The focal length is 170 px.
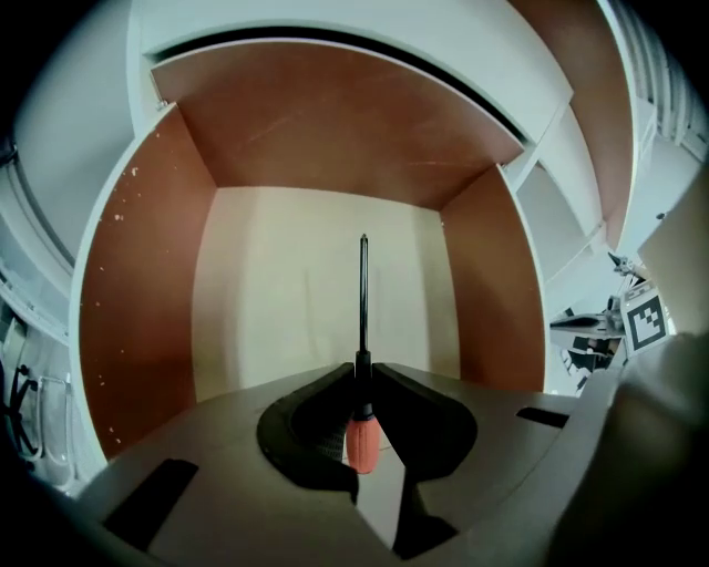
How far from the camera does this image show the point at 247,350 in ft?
0.379

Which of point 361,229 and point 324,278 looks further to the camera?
point 361,229

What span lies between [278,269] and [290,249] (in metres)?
0.021

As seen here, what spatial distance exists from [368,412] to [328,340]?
0.064 meters

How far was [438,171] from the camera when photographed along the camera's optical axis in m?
0.141

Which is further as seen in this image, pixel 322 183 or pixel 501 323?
pixel 322 183

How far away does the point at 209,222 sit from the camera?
123mm

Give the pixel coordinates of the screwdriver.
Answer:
(361, 310)

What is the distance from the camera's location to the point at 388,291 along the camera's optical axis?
0.161 metres

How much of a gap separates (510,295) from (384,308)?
4.57 inches

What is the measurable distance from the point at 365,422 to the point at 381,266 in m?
0.132

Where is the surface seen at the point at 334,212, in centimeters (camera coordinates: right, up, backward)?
(-2.6, 7.2, -16.2)

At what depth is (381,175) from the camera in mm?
149

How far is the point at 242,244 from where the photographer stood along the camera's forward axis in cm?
13.0

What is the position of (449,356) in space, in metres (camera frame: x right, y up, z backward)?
(0.100, -0.082, -0.166)

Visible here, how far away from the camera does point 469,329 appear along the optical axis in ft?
0.533

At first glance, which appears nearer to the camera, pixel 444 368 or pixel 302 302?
pixel 302 302

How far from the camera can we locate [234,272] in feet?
0.407
